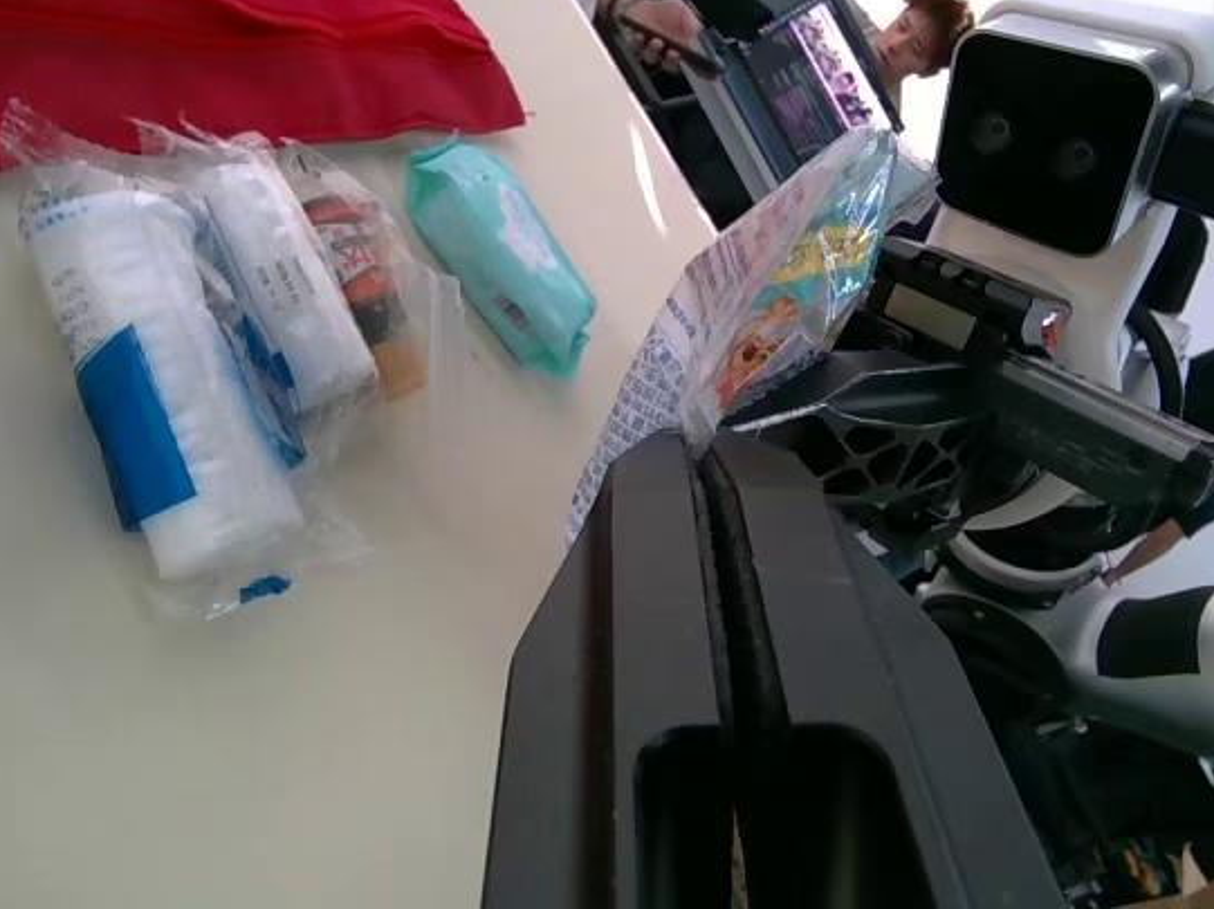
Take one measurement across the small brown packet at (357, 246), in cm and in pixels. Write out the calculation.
Physical size: about 8.2 cm
Edges: (316, 153), (420, 386)
Apparent size = sqrt((420 - 316)^2 + (386 - 153)^2) = 255 px
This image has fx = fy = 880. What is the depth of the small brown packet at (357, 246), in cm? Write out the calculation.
Distance = focal length * physical size / apparent size = 880 * 8.2 / 255 = 28.3 cm
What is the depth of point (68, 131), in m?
0.21
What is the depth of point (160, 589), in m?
0.19
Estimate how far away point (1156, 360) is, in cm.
20.2
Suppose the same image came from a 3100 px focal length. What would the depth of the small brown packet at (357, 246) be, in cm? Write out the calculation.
Distance = focal length * physical size / apparent size = 3100 * 8.2 / 255 = 99.7 cm
